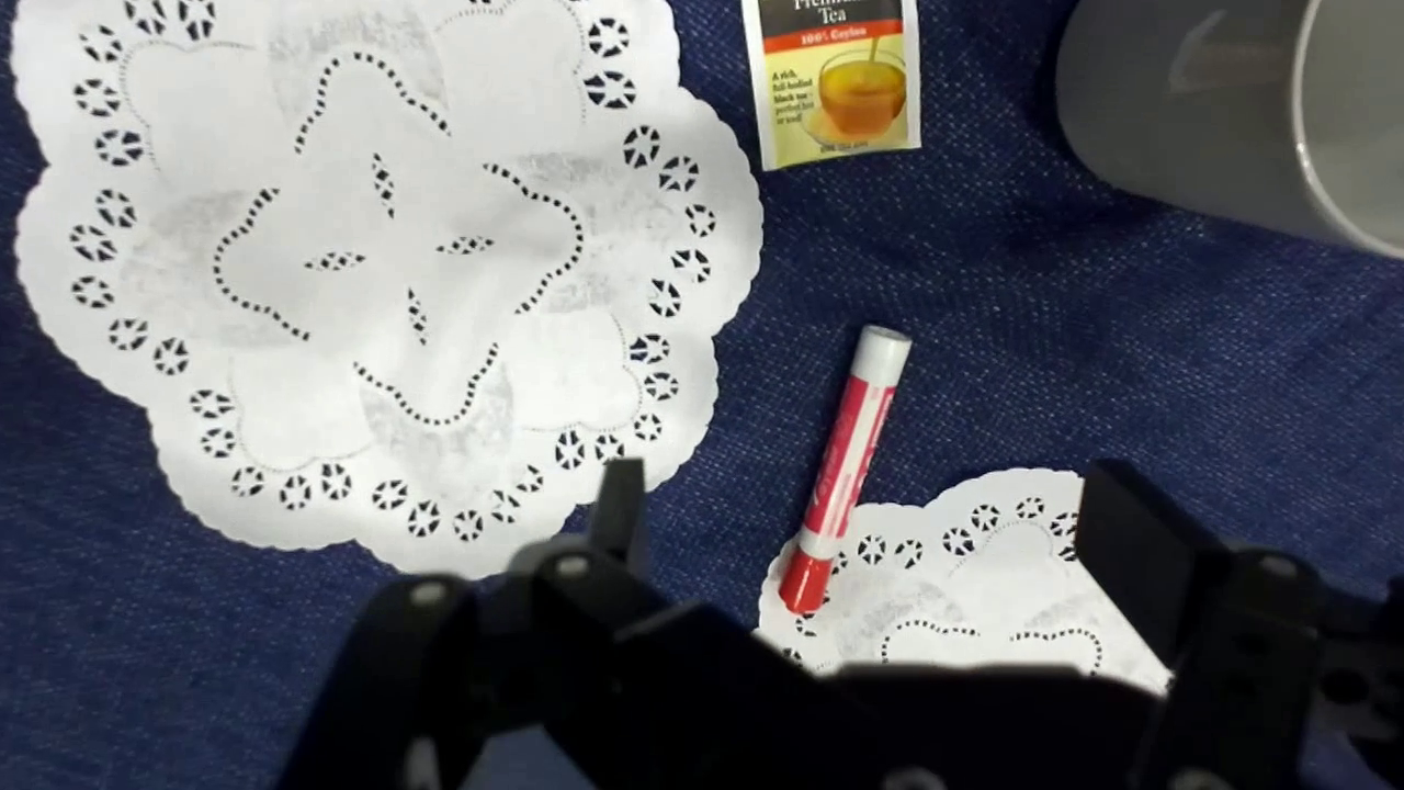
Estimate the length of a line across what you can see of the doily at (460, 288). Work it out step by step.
True size ≈ 24.1 cm
Edges: (26, 288), (748, 288)
Size in pixels = 748 - 26 = 722 px
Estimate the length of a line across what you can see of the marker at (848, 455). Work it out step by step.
True size ≈ 11.6 cm
Edges: (798, 612), (889, 330)
Size in pixels = √((889 - 798)² + (612 - 330)²) = 296 px
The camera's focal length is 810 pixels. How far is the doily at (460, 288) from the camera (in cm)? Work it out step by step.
Distance = focal length × true size / size in pixels = 810 × 24.1 / 722 = 27.0 cm
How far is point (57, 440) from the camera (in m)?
0.29
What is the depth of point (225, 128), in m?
0.26
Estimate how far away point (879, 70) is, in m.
0.26
